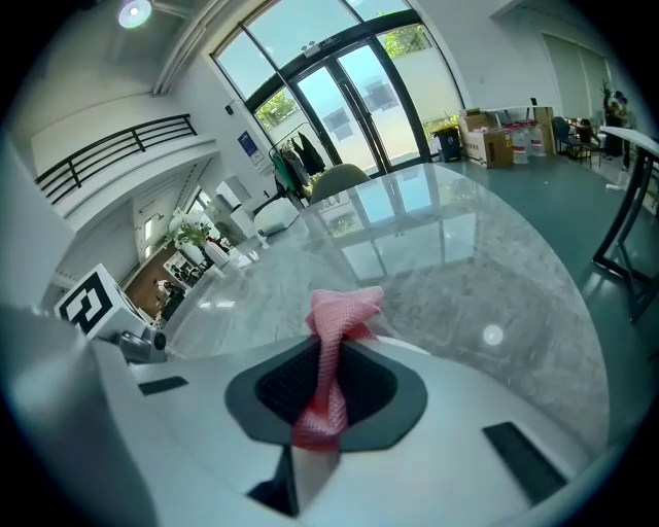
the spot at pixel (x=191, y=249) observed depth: 4.74 meters
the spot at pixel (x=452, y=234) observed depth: 0.14 meters
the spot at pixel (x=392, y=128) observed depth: 2.15 meters
